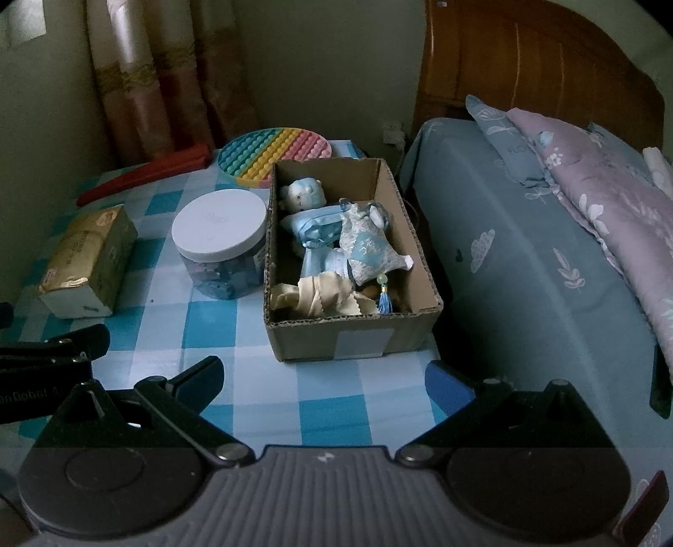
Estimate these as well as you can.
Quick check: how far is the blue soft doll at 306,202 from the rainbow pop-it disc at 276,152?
20.4 centimeters
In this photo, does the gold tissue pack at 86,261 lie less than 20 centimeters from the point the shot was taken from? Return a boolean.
false
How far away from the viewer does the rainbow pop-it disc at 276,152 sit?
48.2 centimeters
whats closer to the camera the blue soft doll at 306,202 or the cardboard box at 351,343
the cardboard box
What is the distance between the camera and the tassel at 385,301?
26.2 centimeters
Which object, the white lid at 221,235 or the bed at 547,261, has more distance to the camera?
the bed
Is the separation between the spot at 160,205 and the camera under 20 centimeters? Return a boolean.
false
